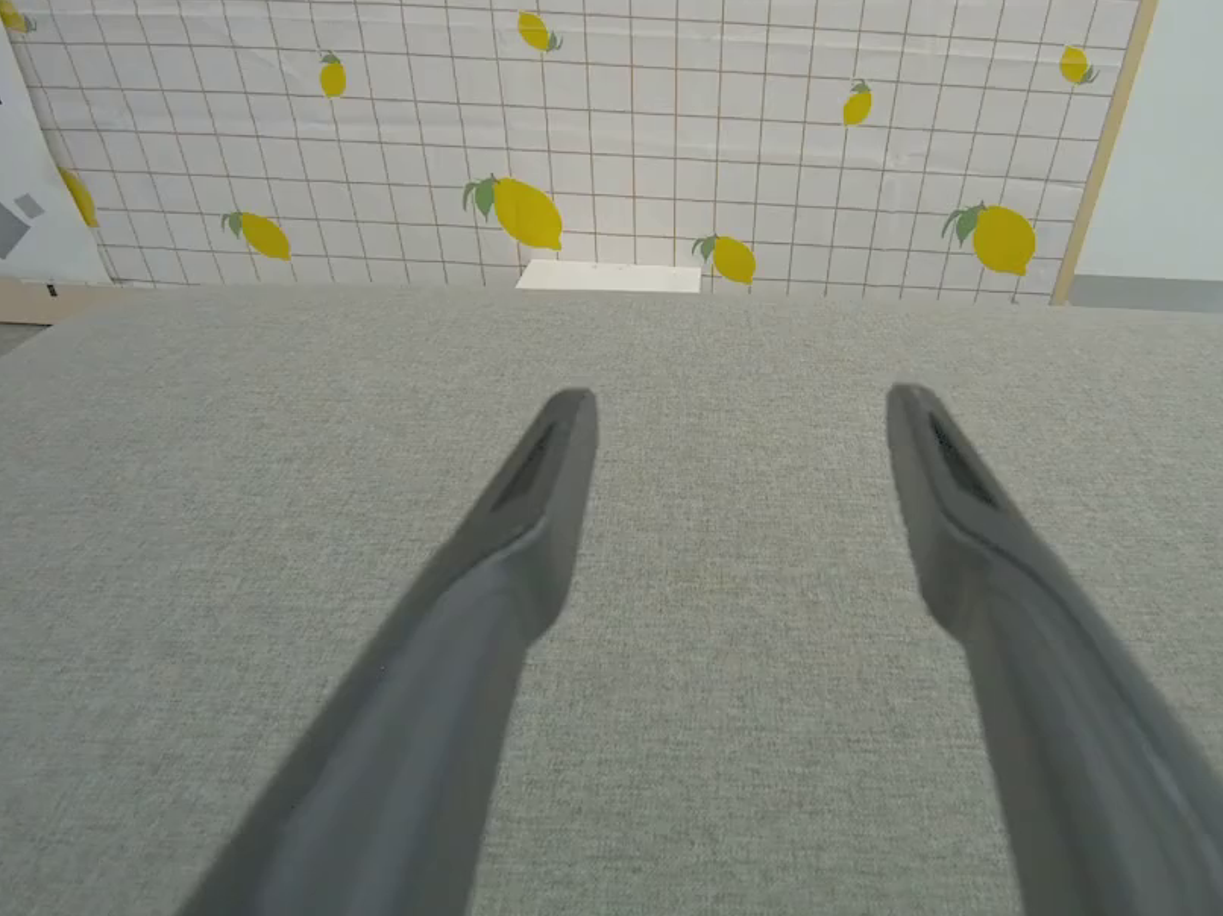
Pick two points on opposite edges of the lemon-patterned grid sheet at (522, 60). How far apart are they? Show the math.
Actual size ≈ 122.6 cm
Endpoints: (17, 50), (1117, 73)
Size in the image = √((1117 - 17)² + (73 - 50)²) = 1100 px
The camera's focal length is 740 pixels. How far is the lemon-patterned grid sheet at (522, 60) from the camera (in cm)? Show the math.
Depth = focal length × actual size / size in the image = 740 × 122.6 / 1100 = 82.5 cm
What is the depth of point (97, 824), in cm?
16.6
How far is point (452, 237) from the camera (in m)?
0.918
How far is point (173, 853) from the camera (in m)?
0.162
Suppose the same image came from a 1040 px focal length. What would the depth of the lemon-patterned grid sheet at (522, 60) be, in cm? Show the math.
Depth = focal length × actual size / size in the image = 1040 × 122.6 / 1100 = 115.9 cm
